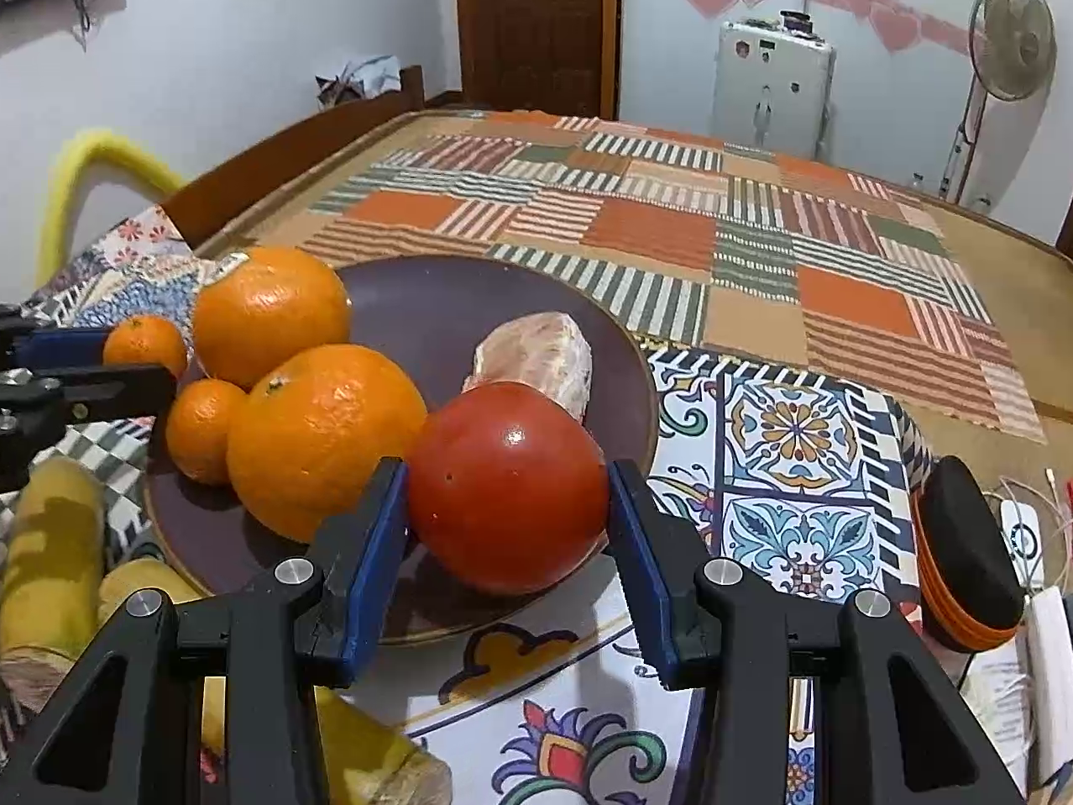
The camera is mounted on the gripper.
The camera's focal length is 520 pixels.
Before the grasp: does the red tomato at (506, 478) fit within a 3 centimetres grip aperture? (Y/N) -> N
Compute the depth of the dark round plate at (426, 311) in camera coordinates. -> Approximately 24.5 centimetres.
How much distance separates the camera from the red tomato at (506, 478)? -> About 10.2 centimetres from the camera.
